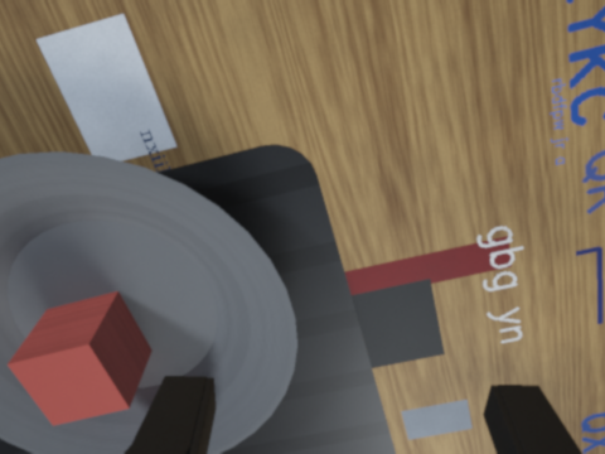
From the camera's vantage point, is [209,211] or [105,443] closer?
[209,211]

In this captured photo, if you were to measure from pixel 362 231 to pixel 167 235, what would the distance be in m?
0.072

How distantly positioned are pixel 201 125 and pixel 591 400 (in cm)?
20.9

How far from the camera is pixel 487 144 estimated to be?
0.184 m

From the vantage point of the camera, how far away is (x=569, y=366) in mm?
231

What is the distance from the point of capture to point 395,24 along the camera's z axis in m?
0.166

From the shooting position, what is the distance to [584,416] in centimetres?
24.5

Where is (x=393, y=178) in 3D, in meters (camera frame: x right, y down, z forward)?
(0.033, -0.017, 0.191)

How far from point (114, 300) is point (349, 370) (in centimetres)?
10.3

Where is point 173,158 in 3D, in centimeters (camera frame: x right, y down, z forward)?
(-4.5, -2.4, 18.9)

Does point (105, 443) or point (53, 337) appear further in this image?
point (105, 443)

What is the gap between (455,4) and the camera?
16.3cm

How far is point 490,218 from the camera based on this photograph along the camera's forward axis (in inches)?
7.78

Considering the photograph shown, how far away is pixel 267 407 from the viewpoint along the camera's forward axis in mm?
216

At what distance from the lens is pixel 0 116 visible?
0.183m

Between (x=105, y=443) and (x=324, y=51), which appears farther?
(x=105, y=443)

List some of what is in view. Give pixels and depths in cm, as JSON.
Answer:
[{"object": "plate", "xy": [80, 250], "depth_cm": 20.2}, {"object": "block", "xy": [83, 360], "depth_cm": 18.6}]

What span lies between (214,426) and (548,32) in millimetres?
196
